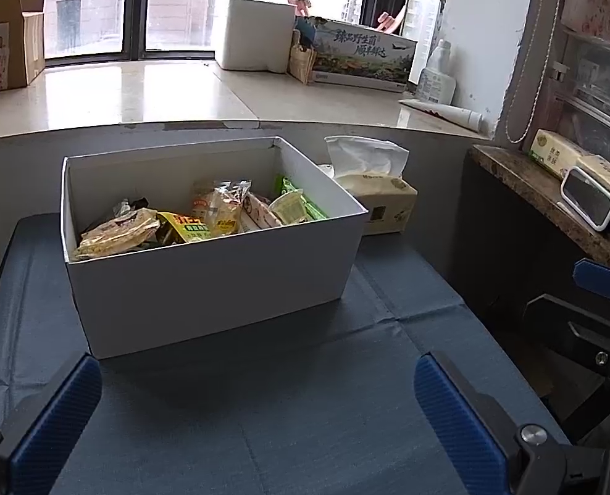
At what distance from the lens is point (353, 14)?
3.434 ft

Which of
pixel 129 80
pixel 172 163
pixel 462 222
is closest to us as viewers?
pixel 172 163

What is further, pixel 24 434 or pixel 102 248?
pixel 102 248

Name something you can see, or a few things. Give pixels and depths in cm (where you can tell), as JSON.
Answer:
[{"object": "bench", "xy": [268, 465], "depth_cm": 27.0}, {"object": "white cardboard box", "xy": [207, 286], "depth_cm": 32.5}, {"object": "snack packets", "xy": [200, 215]}]

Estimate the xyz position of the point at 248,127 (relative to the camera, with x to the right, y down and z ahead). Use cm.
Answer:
(-8.1, -17.7, 53.6)

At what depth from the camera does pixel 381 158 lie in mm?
541

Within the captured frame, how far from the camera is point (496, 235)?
995 mm

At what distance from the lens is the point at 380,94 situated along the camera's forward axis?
2.853ft

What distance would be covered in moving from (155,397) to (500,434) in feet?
0.977

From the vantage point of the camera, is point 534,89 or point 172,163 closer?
point 172,163

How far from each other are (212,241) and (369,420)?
0.703 feet

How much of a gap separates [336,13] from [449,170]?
2.148ft

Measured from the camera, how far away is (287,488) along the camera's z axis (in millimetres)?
257

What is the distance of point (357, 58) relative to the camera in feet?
2.777

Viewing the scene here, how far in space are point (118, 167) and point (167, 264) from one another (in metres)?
0.204

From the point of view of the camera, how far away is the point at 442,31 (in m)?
0.828

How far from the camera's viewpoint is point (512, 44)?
0.652 metres

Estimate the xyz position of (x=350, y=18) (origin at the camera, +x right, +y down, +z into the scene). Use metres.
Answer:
(0.164, -0.729, 1.054)
